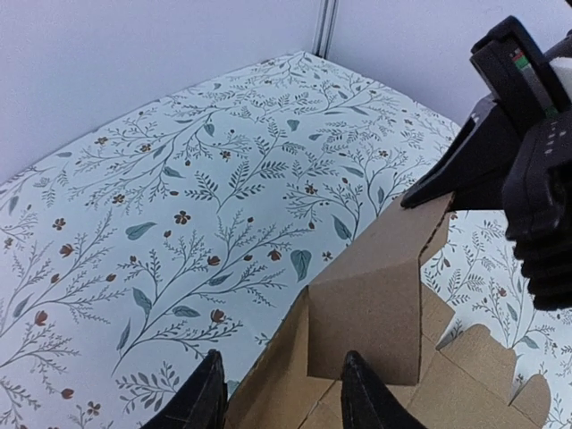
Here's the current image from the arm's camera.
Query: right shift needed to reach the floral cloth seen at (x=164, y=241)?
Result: no
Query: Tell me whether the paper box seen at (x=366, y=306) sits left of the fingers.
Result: no
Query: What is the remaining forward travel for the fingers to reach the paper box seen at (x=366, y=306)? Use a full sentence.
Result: Ignoring sideways offset, the paper box seen at (x=366, y=306) is ahead of the fingertips along the gripper's pointing direction by 0.7 inches.
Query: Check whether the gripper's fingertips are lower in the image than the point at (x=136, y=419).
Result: No.
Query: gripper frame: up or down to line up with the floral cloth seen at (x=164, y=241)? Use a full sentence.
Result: For pointing at the floral cloth seen at (x=164, y=241), the required vertical shift in the tool frame is down.
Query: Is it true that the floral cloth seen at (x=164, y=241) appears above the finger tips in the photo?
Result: Yes.
